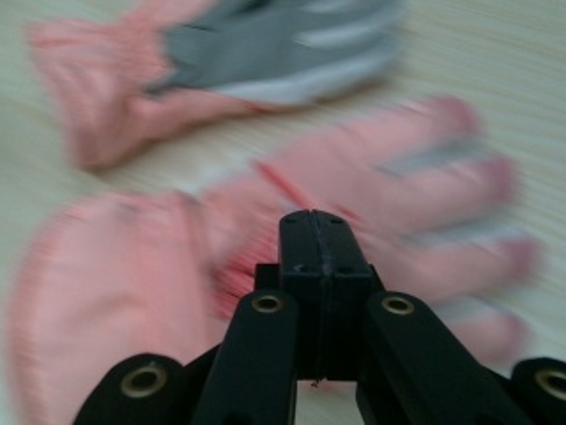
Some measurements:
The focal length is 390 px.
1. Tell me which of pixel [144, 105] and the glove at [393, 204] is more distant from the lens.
pixel [144, 105]
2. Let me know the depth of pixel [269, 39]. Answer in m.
roughly 0.243 meters
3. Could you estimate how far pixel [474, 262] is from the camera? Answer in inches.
roughly 6.5 inches
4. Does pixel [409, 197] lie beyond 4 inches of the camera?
yes
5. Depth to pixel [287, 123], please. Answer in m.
roughly 0.221 meters
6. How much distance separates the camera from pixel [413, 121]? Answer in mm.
roughly 193 millimeters
